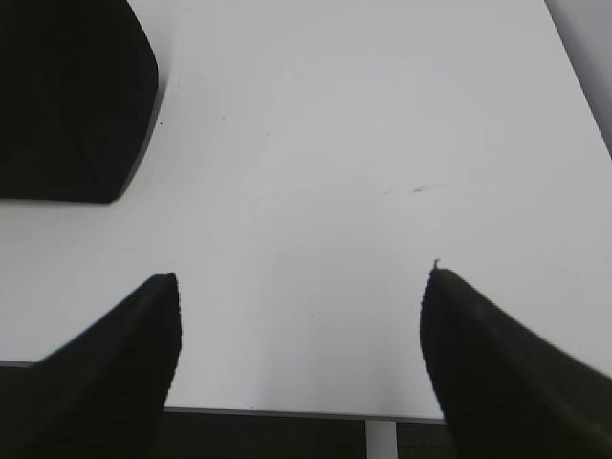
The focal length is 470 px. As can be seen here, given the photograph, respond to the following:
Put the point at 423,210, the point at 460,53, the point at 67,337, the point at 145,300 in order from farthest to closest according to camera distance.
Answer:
1. the point at 460,53
2. the point at 423,210
3. the point at 67,337
4. the point at 145,300

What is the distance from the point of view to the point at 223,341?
0.303m

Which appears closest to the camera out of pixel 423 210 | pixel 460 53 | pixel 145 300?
pixel 145 300

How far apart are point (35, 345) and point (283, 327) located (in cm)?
15.8

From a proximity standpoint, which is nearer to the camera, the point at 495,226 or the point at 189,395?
the point at 189,395

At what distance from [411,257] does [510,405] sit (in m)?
0.261

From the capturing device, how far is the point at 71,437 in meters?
0.066

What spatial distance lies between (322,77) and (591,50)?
26.8cm

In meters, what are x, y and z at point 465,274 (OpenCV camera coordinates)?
(0.109, 0.044, 0.328)

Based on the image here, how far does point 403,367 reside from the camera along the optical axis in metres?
0.293

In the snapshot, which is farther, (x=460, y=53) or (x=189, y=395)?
(x=460, y=53)

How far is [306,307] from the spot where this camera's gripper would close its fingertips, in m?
0.198

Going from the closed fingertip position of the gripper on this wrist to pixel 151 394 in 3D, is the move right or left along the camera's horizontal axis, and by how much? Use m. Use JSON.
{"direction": "left", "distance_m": 0.032}

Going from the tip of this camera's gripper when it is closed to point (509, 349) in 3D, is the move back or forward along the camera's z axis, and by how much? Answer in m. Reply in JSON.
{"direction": "back", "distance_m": 0.039}

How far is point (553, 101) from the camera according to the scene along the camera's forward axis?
0.418m

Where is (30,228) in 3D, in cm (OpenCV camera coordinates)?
(-20.6, 1.2, 35.0)

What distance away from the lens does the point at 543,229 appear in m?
0.348

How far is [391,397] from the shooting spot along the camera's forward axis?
0.930ft

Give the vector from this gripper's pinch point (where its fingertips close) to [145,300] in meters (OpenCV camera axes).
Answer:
(-0.033, -0.007, -0.021)

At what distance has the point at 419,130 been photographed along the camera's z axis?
1.314 ft

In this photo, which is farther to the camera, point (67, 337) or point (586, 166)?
point (586, 166)

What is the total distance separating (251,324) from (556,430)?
0.259 m

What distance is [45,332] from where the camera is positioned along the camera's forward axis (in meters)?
0.307

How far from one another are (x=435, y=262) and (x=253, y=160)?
164mm

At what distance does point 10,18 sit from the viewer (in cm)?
24.2

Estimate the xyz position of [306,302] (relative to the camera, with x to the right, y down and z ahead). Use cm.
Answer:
(-0.1, 6.1, 31.7)

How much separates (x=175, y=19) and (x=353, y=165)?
0.253 metres
